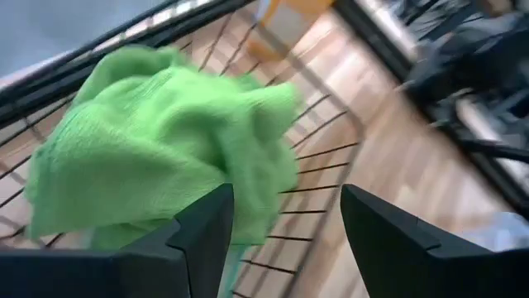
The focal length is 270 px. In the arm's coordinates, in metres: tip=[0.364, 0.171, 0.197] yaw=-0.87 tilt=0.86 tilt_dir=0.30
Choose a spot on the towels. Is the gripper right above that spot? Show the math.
Towels: pixel (158, 149)
Where the gripper would land: (242, 221)
Offset right in the image ≈ -0.054 m
Offset up in the image ≈ 0.031 m
Image right, in the arm's axes = (cos(yaw), sin(yaw)) = (cos(-0.87), sin(-0.87)) = (0.645, -0.764)
Image up, in the arm's axes = (-sin(yaw), cos(yaw)) = (0.764, 0.645)
Move = offset right × image right + offset up × image up = -0.054 × (0.645, -0.764) + 0.031 × (0.764, 0.645) = (-0.011, 0.061) m
New position = tip + move = (0.364, 0.171) + (-0.011, 0.061) = (0.353, 0.232) m
Length of the move = √((-0.011)² + 0.061²) = 0.062 m
Lined up (within 0.02 m)? 0.062 ≥ 0.02, so no
